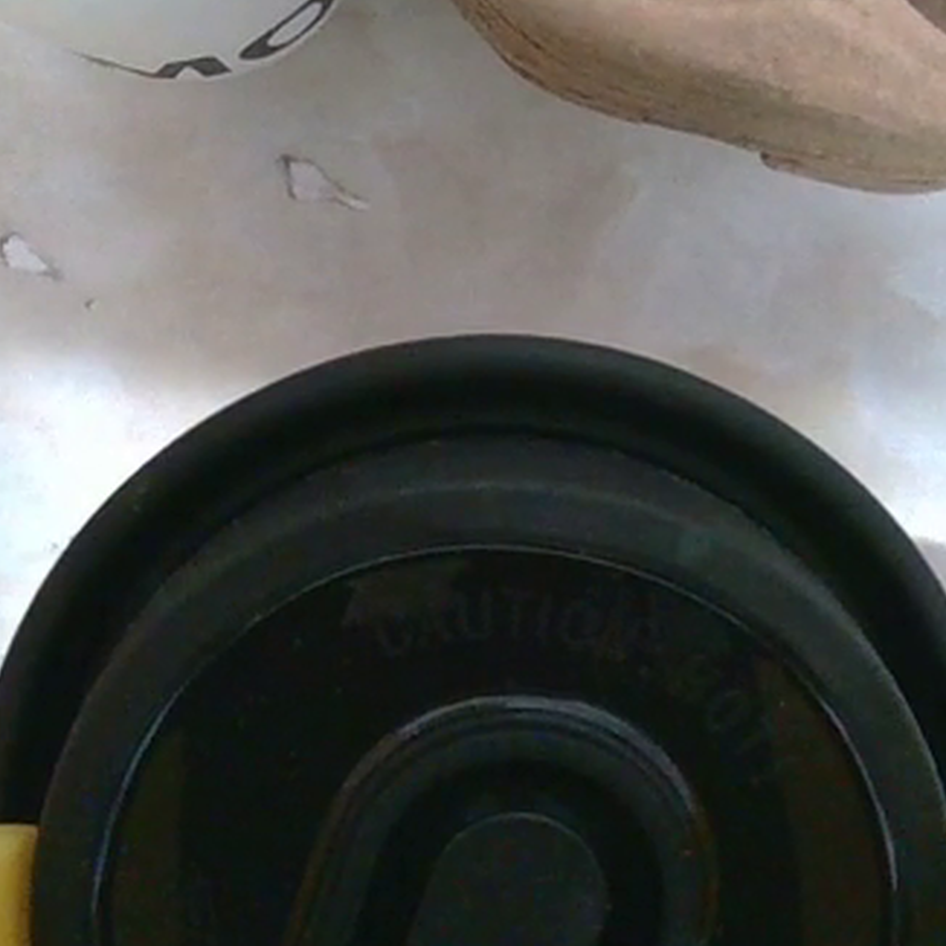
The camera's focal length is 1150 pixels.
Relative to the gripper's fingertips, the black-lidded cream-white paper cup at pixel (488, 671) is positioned 0.0 inches left, 0.9 inches up and 0.1 inches back.
